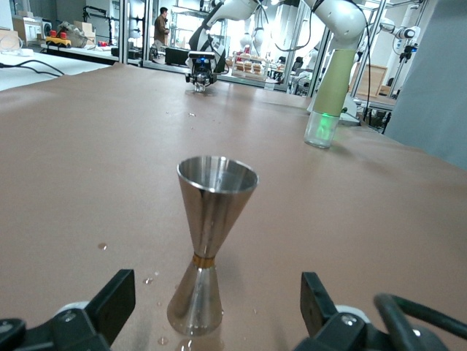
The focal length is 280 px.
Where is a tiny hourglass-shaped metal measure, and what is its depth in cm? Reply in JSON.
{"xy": [209, 204], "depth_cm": 15.0}
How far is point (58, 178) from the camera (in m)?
0.356
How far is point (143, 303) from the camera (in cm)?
21.3
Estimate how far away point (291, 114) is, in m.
1.109
